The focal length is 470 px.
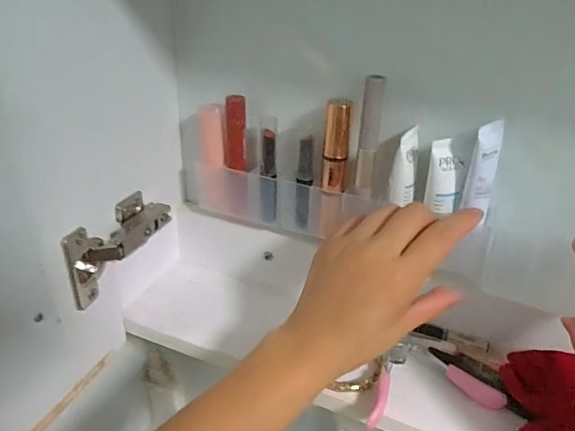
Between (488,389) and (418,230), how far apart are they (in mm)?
133

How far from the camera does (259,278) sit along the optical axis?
414 millimetres

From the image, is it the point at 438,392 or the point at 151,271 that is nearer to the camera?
the point at 438,392

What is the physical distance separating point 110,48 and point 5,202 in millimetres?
124

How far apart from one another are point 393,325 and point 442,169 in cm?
10.8

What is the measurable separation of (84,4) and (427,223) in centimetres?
25.5

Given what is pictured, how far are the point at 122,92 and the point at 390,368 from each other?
281 mm

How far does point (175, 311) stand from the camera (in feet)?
1.306

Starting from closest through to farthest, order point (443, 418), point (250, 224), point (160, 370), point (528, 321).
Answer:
point (443, 418)
point (528, 321)
point (250, 224)
point (160, 370)

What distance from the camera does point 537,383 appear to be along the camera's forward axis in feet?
1.024

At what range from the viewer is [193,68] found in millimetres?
399

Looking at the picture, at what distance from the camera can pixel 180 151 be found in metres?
0.418

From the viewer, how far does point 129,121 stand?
35.8cm

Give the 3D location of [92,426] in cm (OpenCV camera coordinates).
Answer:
(-18.9, 20.4, 45.1)

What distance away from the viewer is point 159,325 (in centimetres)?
37.6

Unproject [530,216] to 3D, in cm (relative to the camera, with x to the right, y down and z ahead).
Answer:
(17.2, 0.1, 33.0)

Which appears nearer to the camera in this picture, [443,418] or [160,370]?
[443,418]

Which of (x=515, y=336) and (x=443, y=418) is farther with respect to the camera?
(x=515, y=336)

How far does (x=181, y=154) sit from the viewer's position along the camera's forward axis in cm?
42.2

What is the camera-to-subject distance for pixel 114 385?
0.463 metres

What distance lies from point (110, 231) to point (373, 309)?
0.208 m

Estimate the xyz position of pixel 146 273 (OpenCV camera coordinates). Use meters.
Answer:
(-0.125, 0.052, 0.414)

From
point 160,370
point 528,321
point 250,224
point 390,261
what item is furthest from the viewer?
point 160,370
